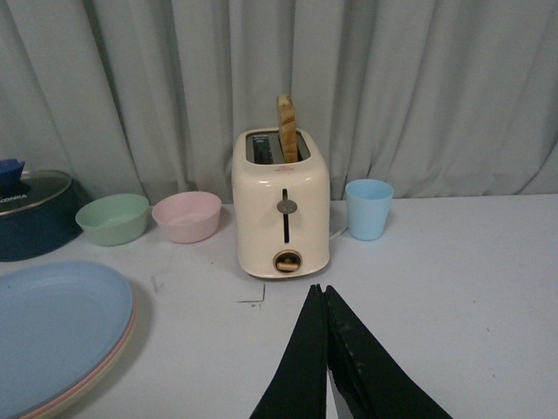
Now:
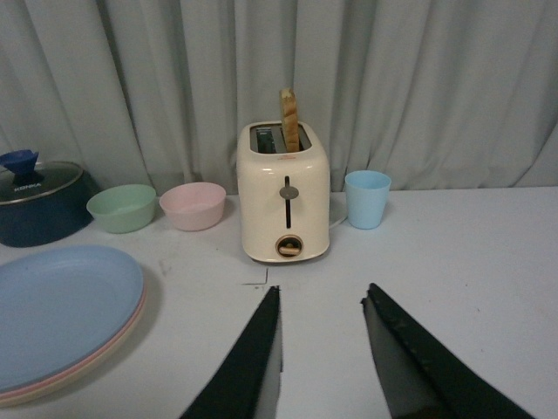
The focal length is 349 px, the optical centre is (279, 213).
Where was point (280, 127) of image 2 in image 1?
[277, 134]
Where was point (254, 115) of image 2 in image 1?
[250, 122]
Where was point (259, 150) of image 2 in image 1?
[255, 160]
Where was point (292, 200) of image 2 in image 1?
[290, 214]
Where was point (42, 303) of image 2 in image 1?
[25, 324]
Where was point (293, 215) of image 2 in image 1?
[291, 229]
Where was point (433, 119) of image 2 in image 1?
[437, 125]
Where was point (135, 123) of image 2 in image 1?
[126, 130]
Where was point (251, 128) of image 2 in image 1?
[247, 136]
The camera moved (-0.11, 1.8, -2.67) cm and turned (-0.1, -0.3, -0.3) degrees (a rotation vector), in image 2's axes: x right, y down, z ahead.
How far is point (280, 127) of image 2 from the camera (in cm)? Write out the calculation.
Same point in image 1: (277, 134)
Lens distortion: small
Without the rotation = (277, 134) rotated by (0.1, 0.3, 0.3) degrees = (279, 133)
Shift in y = 133 − 127 = 6 px, too small to triangulate
Depth by eye ≈ 62.3 cm
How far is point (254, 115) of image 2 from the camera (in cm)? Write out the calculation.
Same point in image 1: (250, 122)
Lens distortion: small
Without the rotation = (250, 122) rotated by (0.1, 0.3, 0.3) degrees = (252, 121)
Shift in y = 121 − 115 = 6 px, too small to triangulate
Depth by eye ≈ 63.7 cm
